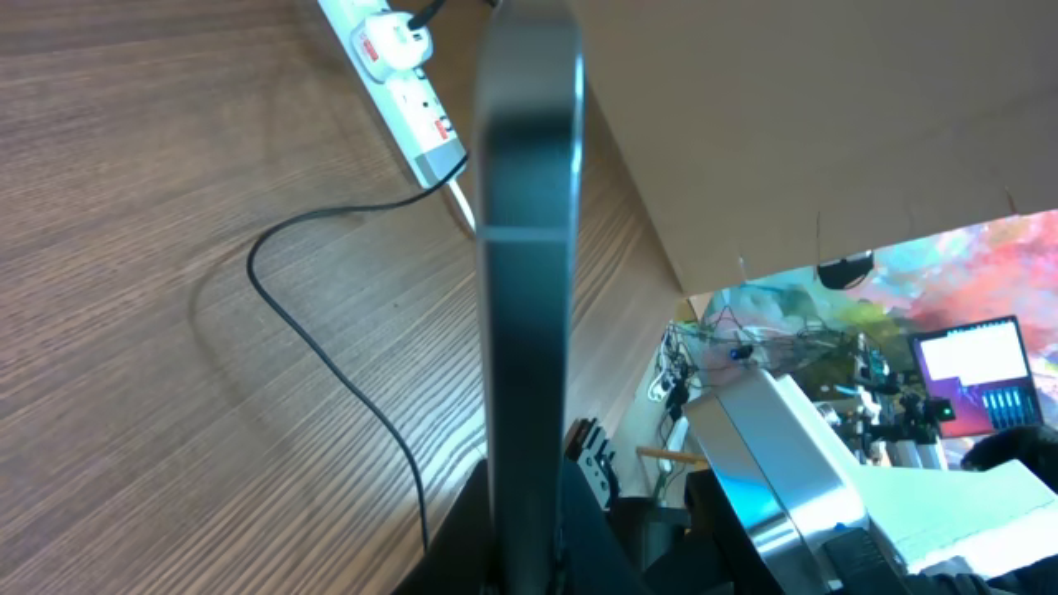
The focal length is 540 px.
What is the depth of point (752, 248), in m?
0.836
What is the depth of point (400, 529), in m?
0.424
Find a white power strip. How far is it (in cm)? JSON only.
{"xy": [405, 98], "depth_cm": 49.0}
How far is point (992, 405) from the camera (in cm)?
201.3
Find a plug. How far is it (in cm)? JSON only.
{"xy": [390, 48], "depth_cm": 45.0}
